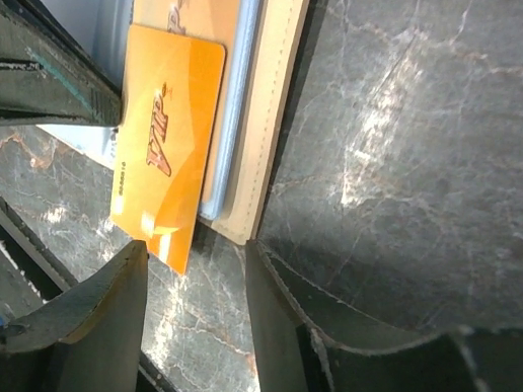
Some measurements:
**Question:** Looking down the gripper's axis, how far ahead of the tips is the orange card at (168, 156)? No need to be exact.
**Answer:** about 35 mm

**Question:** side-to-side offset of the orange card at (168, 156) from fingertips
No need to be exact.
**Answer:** left 11 mm

